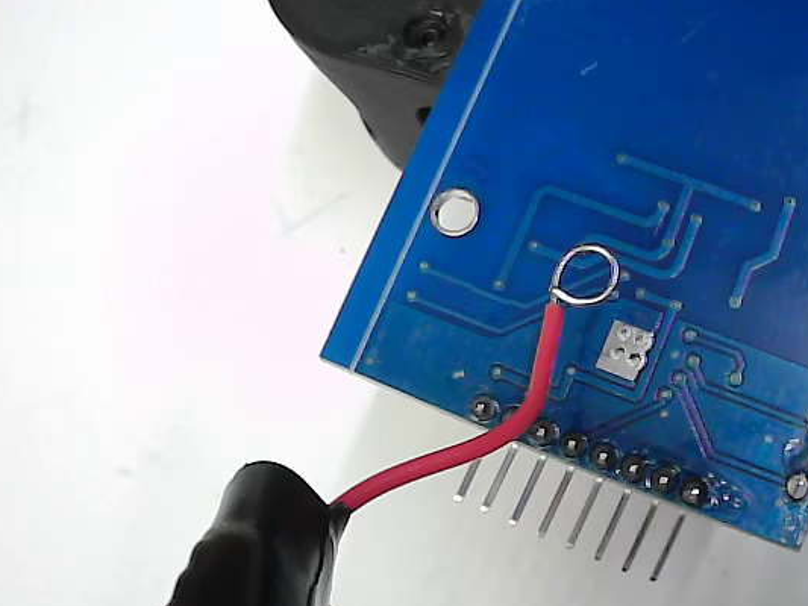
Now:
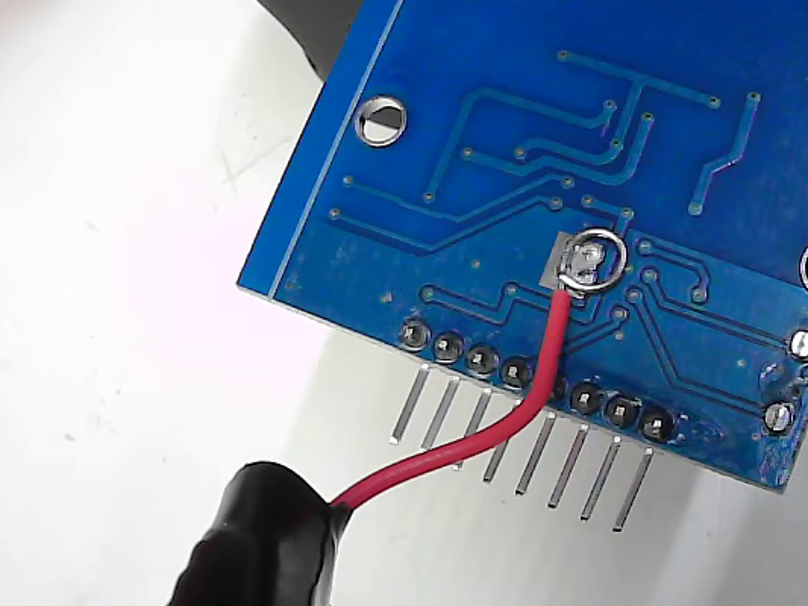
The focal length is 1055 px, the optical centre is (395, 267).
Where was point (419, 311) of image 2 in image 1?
[488, 387]
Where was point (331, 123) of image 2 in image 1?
[409, 211]
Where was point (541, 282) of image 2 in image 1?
[598, 364]
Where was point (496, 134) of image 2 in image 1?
[560, 229]
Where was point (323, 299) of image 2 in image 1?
[401, 373]
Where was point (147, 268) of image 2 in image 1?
[206, 317]
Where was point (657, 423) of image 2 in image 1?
[694, 491]
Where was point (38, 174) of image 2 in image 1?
[97, 220]
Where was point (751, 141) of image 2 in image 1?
[785, 242]
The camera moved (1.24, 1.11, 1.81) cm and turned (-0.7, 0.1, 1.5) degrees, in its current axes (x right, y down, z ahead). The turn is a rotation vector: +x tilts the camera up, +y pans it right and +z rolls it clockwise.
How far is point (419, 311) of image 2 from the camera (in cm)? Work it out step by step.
Match in image 1: (488, 387)
Lens distortion: small
Without the rotation = (488, 387) rotated by (0.7, -0.1, -1.5) degrees = (489, 371)
Parallax in x = 489 − 419 = 70 px
Pixels from centre = 489 − 395 = 94 px
Depth = (focal length × move right − pixels from centre × move ahead) / parallax = (1055 × 1.24 − 94 × 1.81) / 70 = (1308.2 − 170.14) / 70 = 1138.06 / 70 = 16.3 cm
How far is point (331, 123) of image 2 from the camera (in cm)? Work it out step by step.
Match in image 1: (409, 211)
Lens distortion: small
Without the rotation = (409, 211) rotated by (0.7, -0.1, -1.5) degrees = (406, 198)
Parallax in x = 406 − 331 = 75 px
Pixels from centre = 406 − 395 = 11 px
Depth = (focal length × move right − pixels from centre × move ahead) / parallax = (1055 × 1.24 − 11 × 1.81) / 75 = (1308.2 − 19.91) / 75 = 1288.29 / 75 = 17.2 cm
